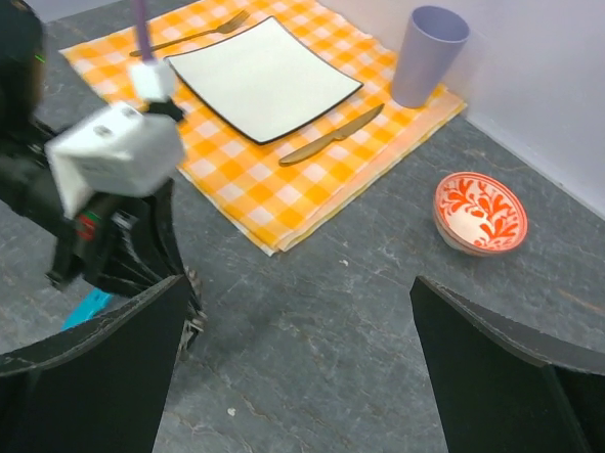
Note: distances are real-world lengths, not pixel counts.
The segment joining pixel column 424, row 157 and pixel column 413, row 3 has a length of 26.4 centimetres.
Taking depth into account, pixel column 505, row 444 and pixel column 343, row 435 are 32.9 centimetres apart.
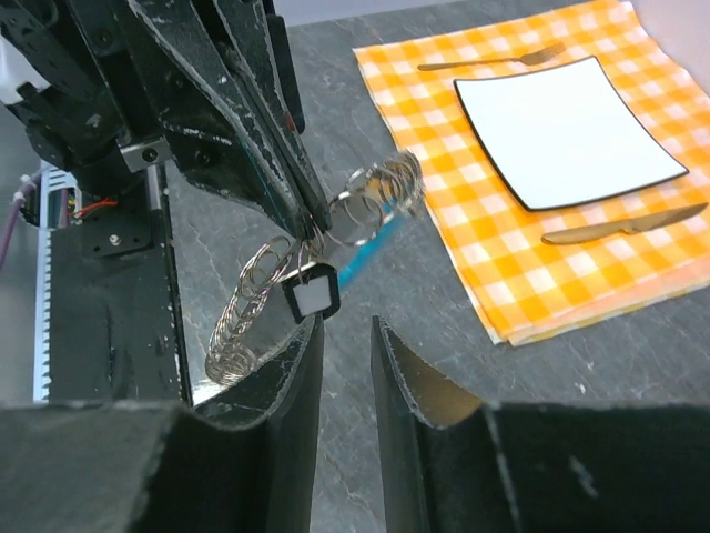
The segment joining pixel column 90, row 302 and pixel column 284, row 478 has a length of 43.1 centimetres.
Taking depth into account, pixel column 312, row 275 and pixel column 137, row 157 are 9.6 centimetres apart.
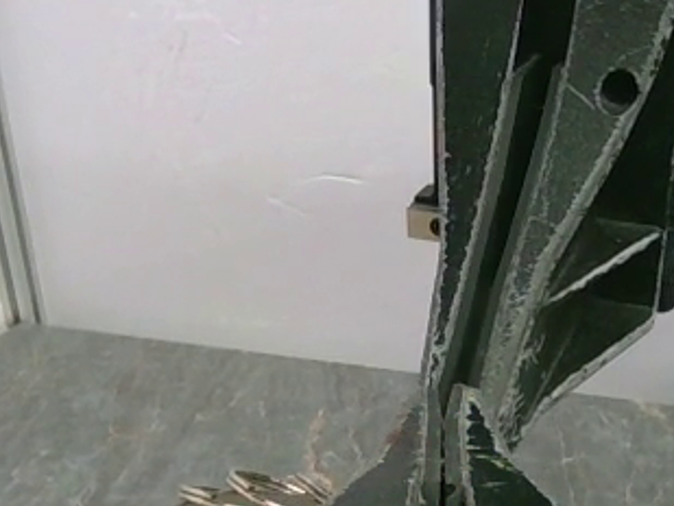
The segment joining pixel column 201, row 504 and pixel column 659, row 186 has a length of 50.5 centimetres.
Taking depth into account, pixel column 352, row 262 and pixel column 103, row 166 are 26.7 centimetres apart.
